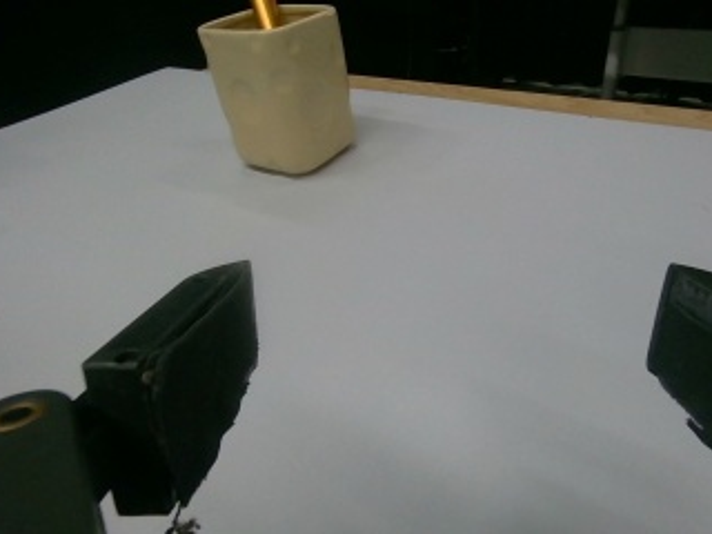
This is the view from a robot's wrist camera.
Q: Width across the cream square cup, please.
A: Somewhere near 0.099 m.
